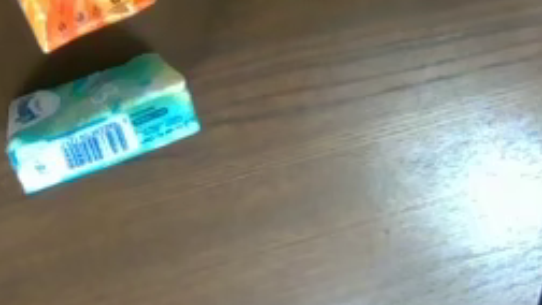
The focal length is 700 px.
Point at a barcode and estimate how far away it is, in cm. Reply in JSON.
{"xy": [100, 144], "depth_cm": 27.4}
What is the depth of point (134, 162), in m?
0.336
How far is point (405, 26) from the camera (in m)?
0.356
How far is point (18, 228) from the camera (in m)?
0.329
